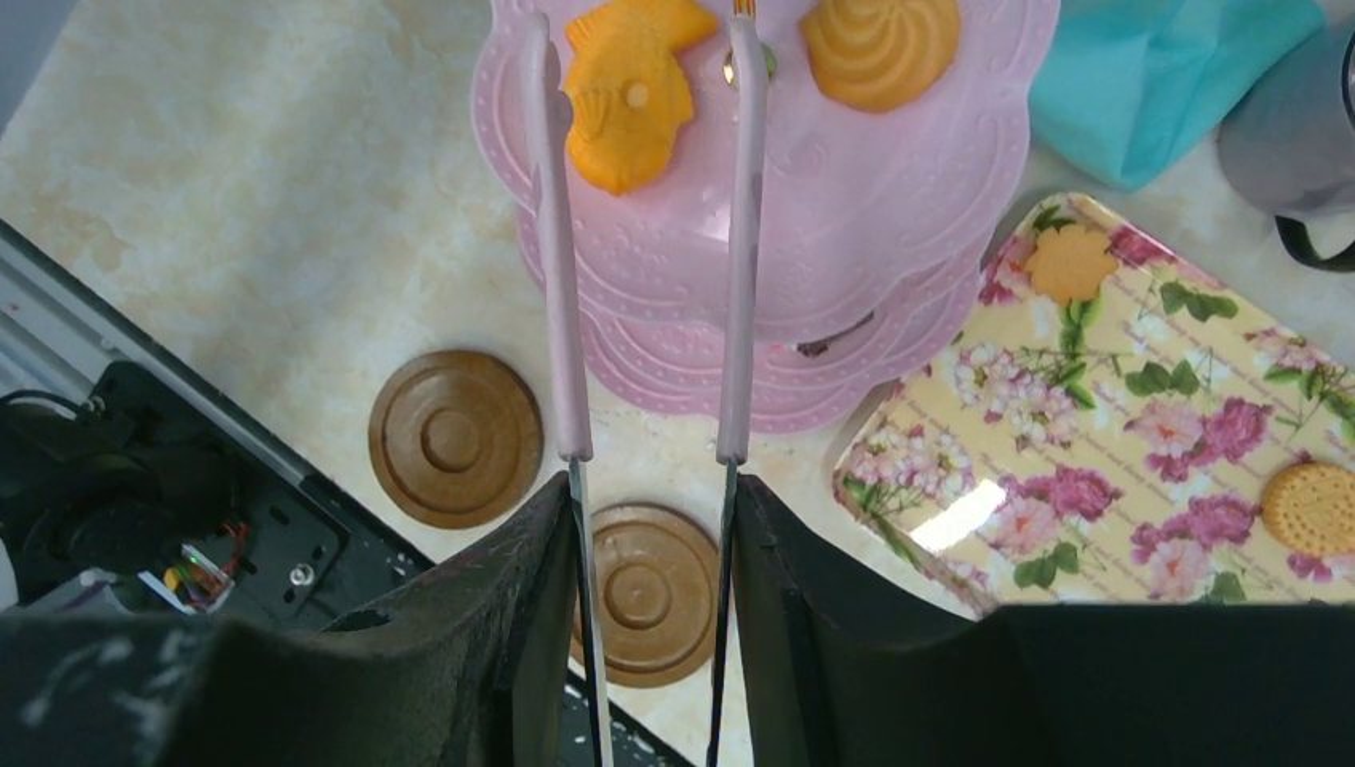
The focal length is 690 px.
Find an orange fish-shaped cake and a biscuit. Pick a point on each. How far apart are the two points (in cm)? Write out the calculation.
Orange fish-shaped cake: at (628, 88), depth ≈ 18.6 cm
Biscuit: at (1311, 491), depth ≈ 35.1 cm
Offset across the image ≈ 36.4 cm
Depth offset = 35.1 - 18.6 = 16.5 cm
Straight-line distance = √(offset across the image² + depth offset²) = √(36.4² + 16.5²) = 40.0 cm
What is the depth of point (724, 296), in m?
0.20
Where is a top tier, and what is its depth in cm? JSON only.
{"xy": [890, 184], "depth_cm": 19.0}
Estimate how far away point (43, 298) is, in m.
0.47
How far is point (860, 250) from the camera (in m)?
0.19
